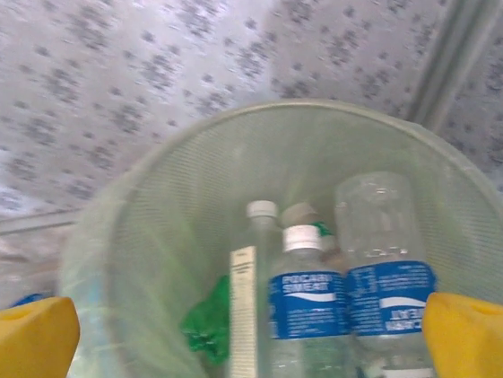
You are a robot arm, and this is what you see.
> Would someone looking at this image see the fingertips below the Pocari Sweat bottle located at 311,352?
No.
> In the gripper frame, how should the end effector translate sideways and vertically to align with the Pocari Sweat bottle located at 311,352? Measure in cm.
4.4 cm to the right and 14.2 cm down.
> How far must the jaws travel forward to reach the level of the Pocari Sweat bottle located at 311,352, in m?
0.101 m.
